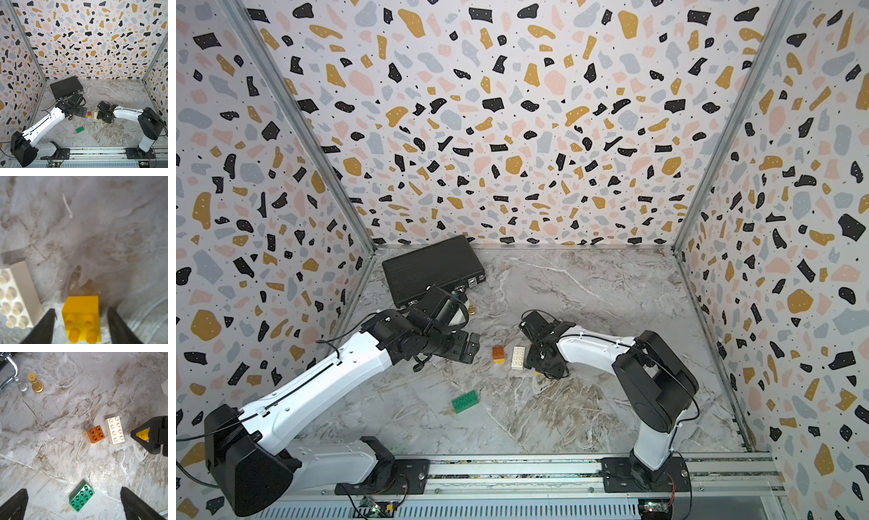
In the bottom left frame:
end effector to the orange-brown square at (96, 435) axial: 0.140 m
TCP correction for the green brick at (81, 497): right by 0.020 m, then down by 0.142 m
distance from camera to the brass knob at (36, 382): 0.232 m
claw tip to the silver knob at (22, 385) distance: 0.264 m
